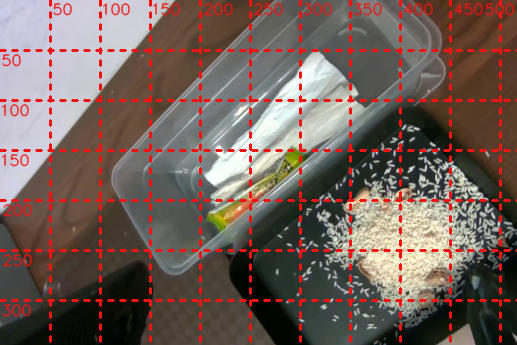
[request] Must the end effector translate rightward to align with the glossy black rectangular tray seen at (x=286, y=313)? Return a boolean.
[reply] false
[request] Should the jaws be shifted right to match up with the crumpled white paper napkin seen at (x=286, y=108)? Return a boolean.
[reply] false
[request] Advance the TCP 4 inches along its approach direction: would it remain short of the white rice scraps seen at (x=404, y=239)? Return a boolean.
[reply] true
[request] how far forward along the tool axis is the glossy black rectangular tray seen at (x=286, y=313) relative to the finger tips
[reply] Something like 7.7 inches.
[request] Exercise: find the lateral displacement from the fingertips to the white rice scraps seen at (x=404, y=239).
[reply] My estimate is 4.1 inches to the right.
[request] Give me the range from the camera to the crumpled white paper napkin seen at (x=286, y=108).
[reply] Close to 14.1 inches.
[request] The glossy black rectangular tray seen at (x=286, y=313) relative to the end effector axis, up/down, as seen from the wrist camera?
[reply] Nudge it 8.9 inches down.
